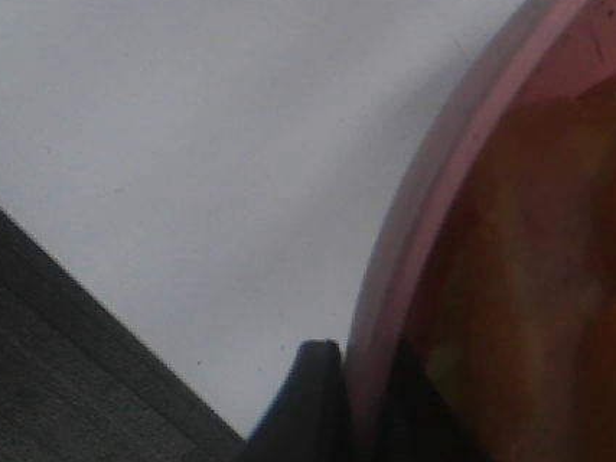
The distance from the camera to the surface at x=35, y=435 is forty-two inches.
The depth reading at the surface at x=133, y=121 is ten inches.
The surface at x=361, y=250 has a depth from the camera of eleven inches.
